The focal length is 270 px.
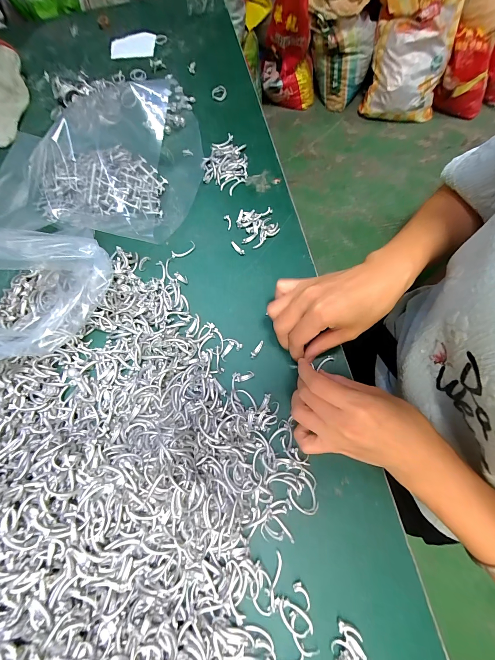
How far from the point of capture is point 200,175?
0.37 meters

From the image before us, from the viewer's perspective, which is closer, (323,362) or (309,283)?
(309,283)

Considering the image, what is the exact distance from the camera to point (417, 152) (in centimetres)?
139.1

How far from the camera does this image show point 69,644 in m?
0.20

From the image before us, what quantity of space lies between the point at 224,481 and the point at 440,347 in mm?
223

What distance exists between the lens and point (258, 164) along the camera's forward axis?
37.3 cm

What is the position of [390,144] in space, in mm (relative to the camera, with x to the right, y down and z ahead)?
(729, -942, 1392)

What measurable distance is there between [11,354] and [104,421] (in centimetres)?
13.0

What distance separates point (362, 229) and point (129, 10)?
107.9 cm

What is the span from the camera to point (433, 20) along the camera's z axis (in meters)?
1.13

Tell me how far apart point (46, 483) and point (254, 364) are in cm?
20.6

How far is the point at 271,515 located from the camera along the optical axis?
0.25m

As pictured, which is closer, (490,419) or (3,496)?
(490,419)

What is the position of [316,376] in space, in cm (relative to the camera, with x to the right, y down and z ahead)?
(5.8, 3.9, 23.0)

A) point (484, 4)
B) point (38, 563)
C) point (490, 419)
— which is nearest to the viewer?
point (490, 419)

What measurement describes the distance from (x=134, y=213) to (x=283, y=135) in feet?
4.51

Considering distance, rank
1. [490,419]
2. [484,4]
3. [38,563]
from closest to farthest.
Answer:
1. [490,419]
2. [38,563]
3. [484,4]

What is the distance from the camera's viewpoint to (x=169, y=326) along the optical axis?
303 mm

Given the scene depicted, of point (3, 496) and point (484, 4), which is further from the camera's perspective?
point (484, 4)

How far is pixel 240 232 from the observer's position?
0.34 metres

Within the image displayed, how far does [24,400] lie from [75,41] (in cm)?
60.3

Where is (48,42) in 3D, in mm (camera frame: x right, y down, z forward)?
(-346, -500, 476)

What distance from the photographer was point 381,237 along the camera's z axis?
123.9cm
